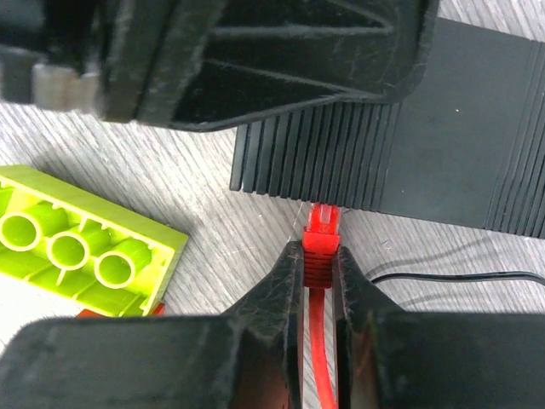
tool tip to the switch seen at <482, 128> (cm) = 7.6
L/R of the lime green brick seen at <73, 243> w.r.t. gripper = left
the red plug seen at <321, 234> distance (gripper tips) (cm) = 2.0
